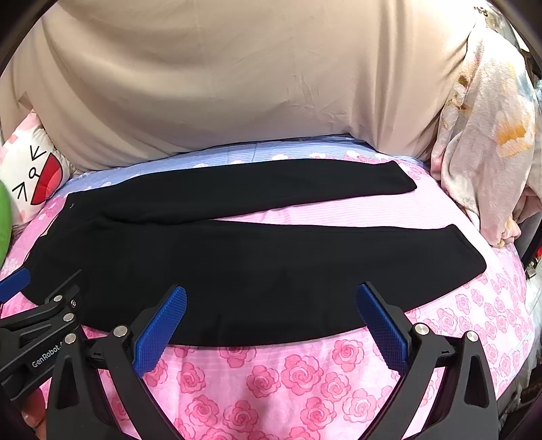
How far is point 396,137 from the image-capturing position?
1.573ft

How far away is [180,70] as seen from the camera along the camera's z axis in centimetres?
30.6

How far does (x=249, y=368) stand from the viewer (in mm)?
164

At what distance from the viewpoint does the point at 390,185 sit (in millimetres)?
394

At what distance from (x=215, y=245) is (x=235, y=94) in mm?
320

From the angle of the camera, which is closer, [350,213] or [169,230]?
[169,230]

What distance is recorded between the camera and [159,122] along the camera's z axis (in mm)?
403

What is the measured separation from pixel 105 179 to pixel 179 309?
624mm

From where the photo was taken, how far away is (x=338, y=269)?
0.245 metres

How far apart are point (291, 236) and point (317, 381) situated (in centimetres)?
19.1

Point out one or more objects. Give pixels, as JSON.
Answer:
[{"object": "floral blanket", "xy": [484, 135]}]

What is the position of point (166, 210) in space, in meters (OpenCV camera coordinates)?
(-0.165, -0.027, 0.299)

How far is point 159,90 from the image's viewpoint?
0.328 meters

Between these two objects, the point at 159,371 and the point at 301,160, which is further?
the point at 301,160

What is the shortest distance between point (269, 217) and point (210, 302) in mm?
165

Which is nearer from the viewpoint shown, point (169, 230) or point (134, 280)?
point (134, 280)

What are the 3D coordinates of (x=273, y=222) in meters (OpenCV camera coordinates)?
(0.002, -0.008, 0.318)

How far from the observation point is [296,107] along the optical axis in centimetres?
42.1
